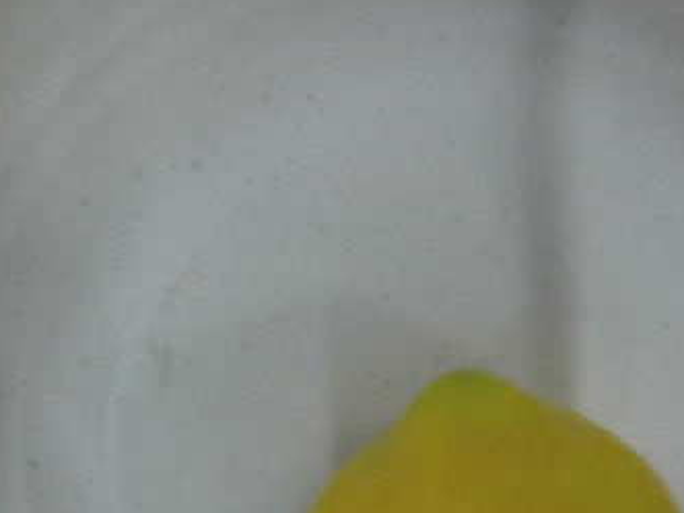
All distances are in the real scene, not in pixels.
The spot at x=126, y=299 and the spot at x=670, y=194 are 86 mm apart.
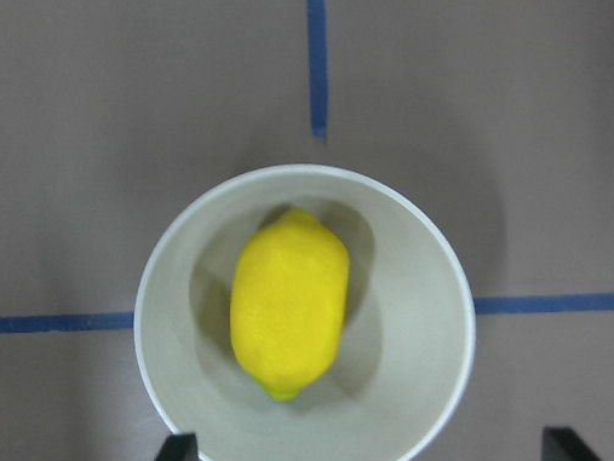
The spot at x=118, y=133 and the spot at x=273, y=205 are 97 mm apart.
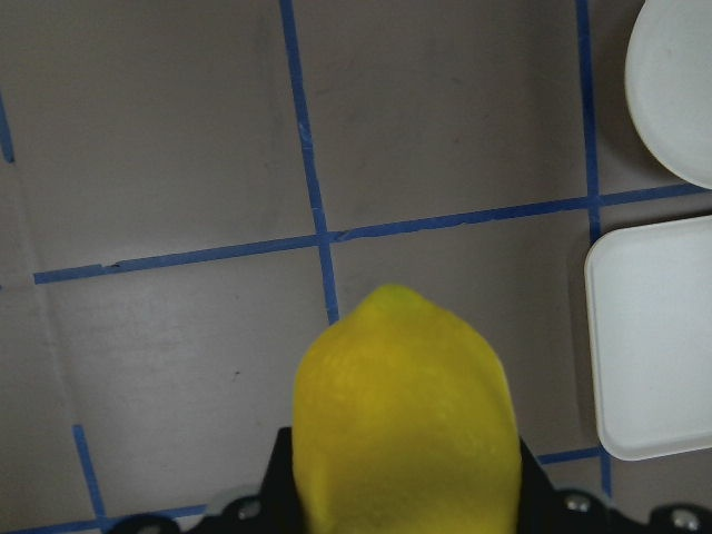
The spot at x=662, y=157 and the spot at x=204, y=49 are 378 mm apart.
